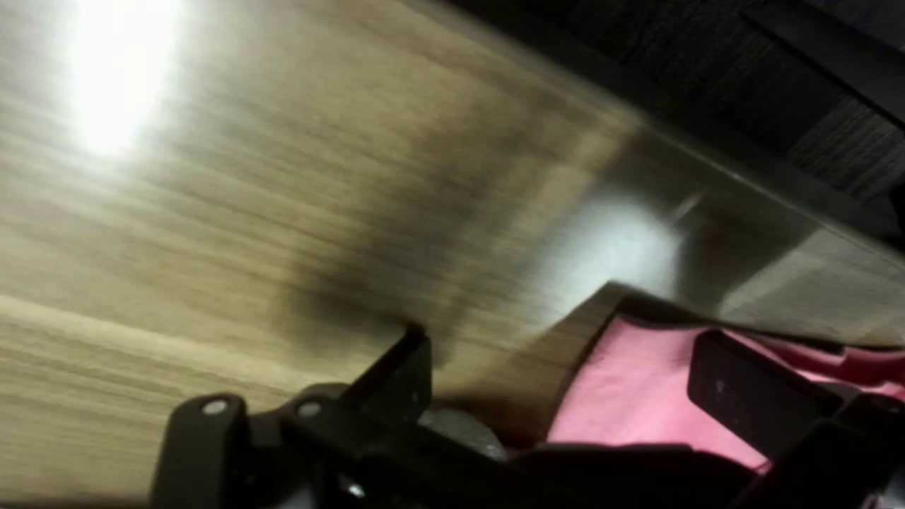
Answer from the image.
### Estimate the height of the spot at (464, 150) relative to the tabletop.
0mm

